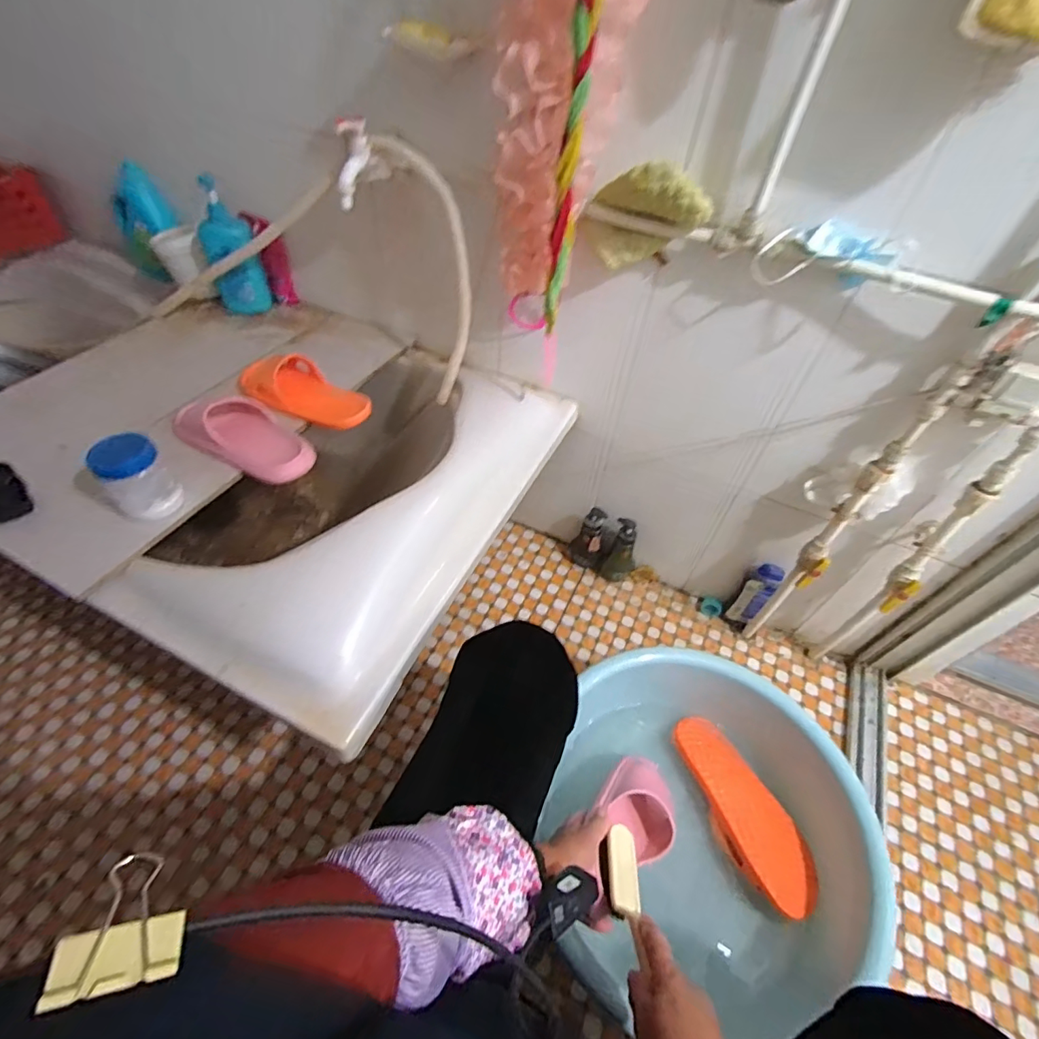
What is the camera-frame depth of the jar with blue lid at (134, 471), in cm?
65.1
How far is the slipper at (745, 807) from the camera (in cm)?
73.3
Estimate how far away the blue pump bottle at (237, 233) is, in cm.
98.6
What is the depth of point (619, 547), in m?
1.106
